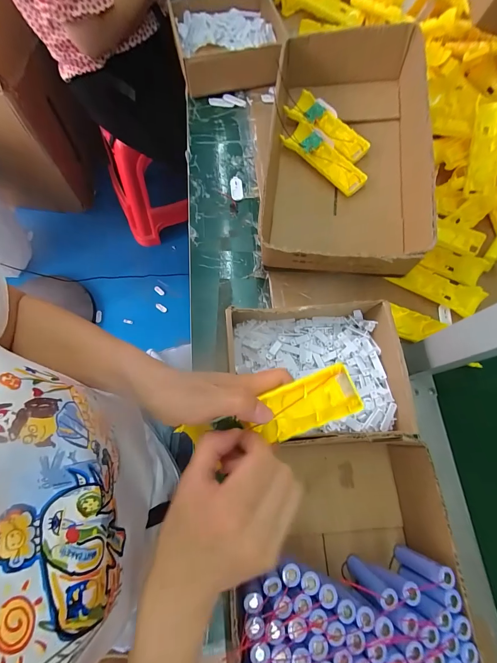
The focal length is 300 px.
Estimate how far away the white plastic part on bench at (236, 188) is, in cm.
52.6
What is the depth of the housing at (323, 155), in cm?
50.1
